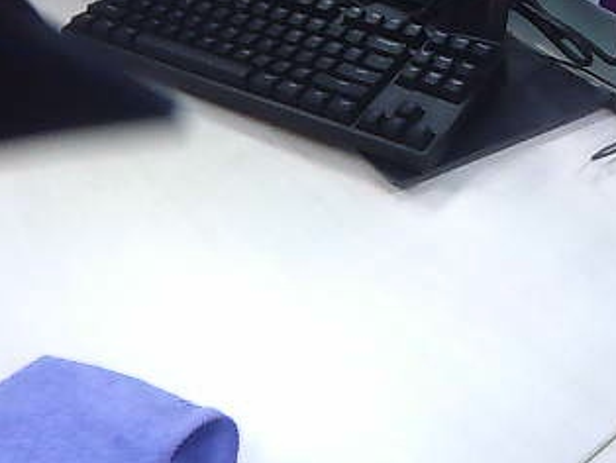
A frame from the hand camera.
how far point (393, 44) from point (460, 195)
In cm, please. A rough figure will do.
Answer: 14 centimetres
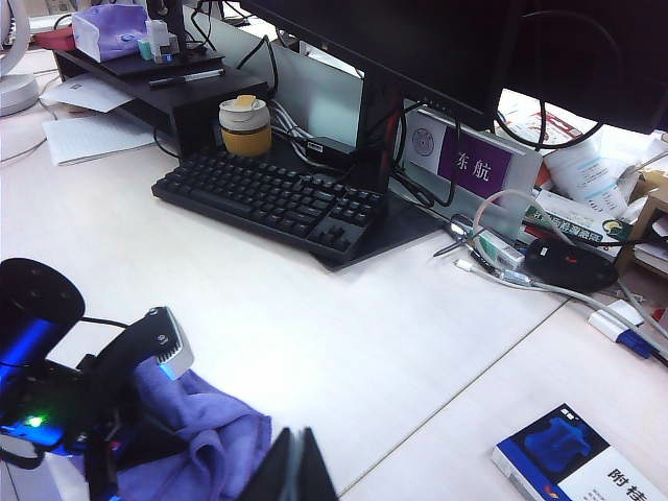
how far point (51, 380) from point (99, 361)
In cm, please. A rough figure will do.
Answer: 4 centimetres
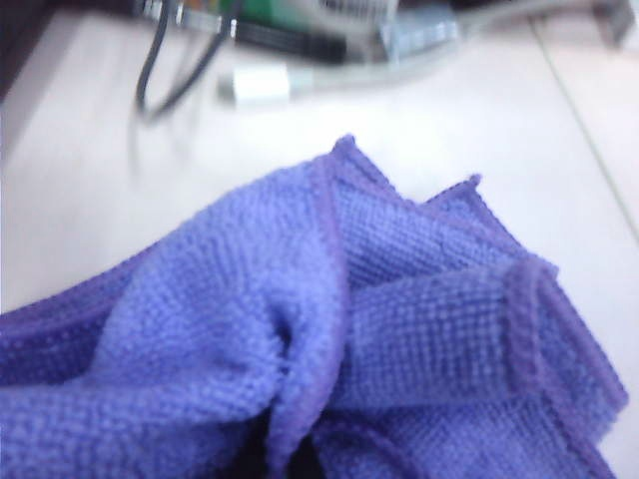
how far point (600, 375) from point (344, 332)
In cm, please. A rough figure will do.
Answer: 6 centimetres
